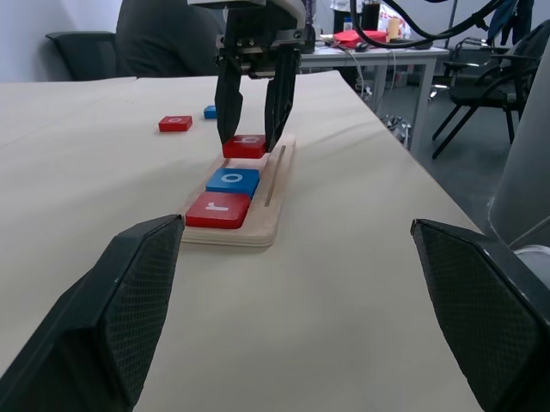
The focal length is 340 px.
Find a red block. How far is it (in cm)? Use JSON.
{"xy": [220, 210], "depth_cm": 19.7}
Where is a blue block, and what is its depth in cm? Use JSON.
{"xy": [228, 180], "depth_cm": 22.7}
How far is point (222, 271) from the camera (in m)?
0.170
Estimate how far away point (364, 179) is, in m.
0.256
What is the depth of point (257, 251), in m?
0.183
